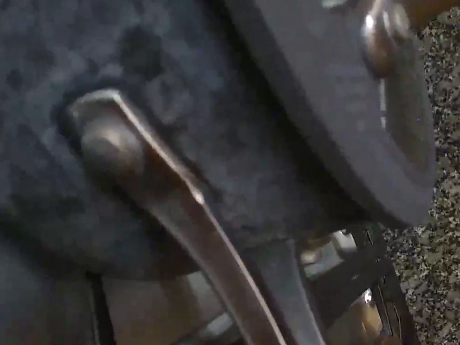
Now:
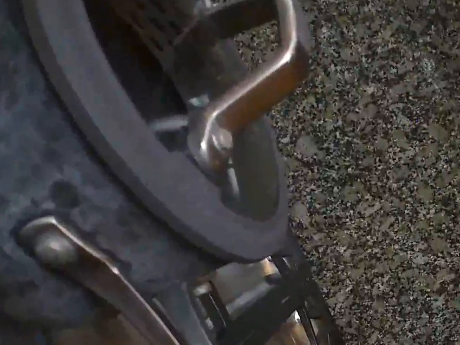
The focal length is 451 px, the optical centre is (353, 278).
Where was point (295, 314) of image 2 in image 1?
[366, 294]
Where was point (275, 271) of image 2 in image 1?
[350, 244]
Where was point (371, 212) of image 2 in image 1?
[456, 191]
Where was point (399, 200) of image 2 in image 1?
out of view
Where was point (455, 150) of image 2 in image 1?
out of view
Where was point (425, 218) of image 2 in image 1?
out of view
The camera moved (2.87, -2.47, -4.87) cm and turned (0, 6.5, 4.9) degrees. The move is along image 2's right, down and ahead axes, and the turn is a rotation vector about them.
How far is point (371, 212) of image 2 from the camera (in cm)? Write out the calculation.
Same point in image 1: (456, 191)
Lens distortion: small
Corrected for the turn = (456, 191) rotated by (0, -6.5, -4.9) degrees = (396, 186)
Disparity in y = 186 - 212 = -26 px
Pixels from centre = 186 - 278 = -92 px
Depth = (focal length * move down - pixels from centre * move ahead) / disparity = (451 * (-2.47) - (-92) * (-4.87)) / (-26) = (-1113.97 - 448.04) / (-26) = -1562.01 / (-26) = 60.1 cm
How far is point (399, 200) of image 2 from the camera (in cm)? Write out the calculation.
Same point in image 1: out of view, so can't triangulate
Estimated depth: about 58.4 cm
